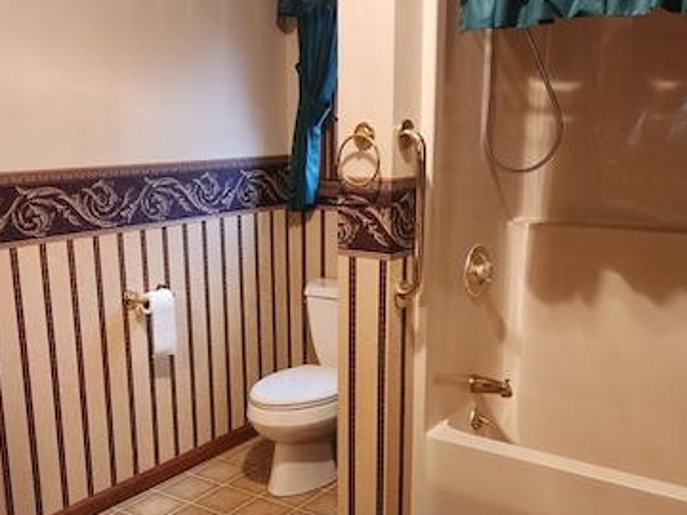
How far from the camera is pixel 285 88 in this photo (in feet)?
11.8

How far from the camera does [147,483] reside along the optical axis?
10.1 feet

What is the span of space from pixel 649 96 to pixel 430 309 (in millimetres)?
944

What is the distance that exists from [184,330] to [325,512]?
0.87m

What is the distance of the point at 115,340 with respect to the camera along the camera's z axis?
2921 mm

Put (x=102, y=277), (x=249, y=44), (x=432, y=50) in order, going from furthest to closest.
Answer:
(x=249, y=44) > (x=102, y=277) > (x=432, y=50)

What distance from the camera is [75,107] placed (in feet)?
8.85

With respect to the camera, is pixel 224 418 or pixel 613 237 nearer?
pixel 613 237

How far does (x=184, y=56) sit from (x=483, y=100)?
1114 millimetres

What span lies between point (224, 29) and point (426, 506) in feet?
6.21

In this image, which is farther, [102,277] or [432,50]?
[102,277]

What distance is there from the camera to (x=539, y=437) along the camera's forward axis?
2.87 m

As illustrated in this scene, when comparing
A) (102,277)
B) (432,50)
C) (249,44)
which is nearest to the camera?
(432,50)

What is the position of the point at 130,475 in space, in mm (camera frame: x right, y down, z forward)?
(-779, 799, 3031)

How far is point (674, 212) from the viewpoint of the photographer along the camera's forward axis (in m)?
2.66

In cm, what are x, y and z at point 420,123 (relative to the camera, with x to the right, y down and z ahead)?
(22, -37, 242)

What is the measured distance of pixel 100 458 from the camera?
290 centimetres

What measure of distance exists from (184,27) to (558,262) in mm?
1537

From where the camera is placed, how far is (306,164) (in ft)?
11.5

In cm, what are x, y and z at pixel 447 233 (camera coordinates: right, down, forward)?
(31, -7, 254)

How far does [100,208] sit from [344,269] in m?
0.88

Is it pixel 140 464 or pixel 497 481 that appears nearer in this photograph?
pixel 497 481

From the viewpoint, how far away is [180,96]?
10.1 ft
